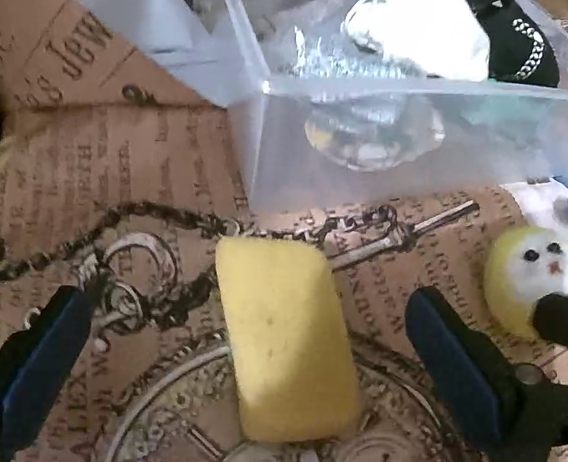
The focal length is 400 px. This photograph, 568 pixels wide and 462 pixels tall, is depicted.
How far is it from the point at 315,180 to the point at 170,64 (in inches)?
4.90

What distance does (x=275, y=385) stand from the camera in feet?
0.330

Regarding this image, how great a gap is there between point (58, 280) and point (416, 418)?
5.60 inches

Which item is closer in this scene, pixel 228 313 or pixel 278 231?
pixel 228 313

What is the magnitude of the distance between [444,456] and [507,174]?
156 millimetres

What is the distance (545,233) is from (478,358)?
99 millimetres

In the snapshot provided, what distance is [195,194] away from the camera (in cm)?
17.2

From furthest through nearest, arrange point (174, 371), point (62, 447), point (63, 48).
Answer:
point (63, 48), point (174, 371), point (62, 447)

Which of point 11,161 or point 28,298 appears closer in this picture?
point 28,298

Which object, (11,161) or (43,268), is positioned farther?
(11,161)

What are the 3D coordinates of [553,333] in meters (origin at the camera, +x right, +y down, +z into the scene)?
(0.092, 0.038, 0.109)

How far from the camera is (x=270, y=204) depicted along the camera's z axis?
0.549 ft

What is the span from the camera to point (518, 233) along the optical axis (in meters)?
0.149

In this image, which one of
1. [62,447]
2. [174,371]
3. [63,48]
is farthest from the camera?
[63,48]

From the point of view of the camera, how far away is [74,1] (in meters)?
0.133

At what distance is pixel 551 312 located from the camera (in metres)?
0.108

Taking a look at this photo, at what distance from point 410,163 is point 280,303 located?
89 mm

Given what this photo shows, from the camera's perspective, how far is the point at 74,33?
5.72 inches

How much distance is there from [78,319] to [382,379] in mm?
103

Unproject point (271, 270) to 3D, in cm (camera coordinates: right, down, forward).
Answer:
(-0.4, 1.2, 12.2)

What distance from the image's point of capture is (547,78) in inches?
7.50

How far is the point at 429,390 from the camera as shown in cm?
13.3

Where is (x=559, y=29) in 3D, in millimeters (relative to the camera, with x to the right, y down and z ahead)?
(214, -140, 215)
